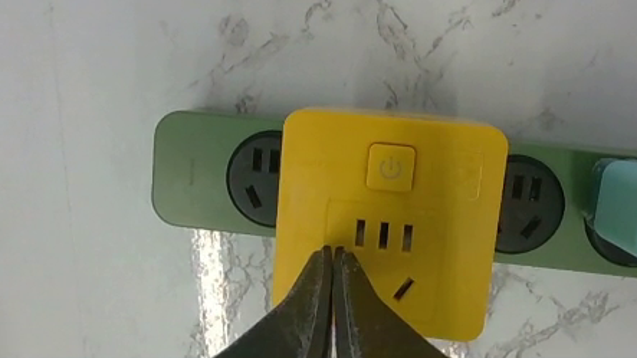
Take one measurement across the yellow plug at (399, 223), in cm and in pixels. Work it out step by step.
Physical span: about 5.7 cm
Edge pixels: (277, 210), (494, 234)
Span in the image = sqrt((494 - 277)^2 + (234 - 210)^2) = 218 px
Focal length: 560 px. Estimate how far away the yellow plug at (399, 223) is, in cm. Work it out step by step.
Distance = focal length * physical span / span in the image = 560 * 5.7 / 218 = 14.6 cm
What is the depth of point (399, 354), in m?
0.082
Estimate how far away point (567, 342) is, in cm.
24.3
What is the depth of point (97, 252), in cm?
25.5
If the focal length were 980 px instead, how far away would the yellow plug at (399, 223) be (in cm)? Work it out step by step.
Distance = focal length * physical span / span in the image = 980 * 5.7 / 218 = 25.6 cm
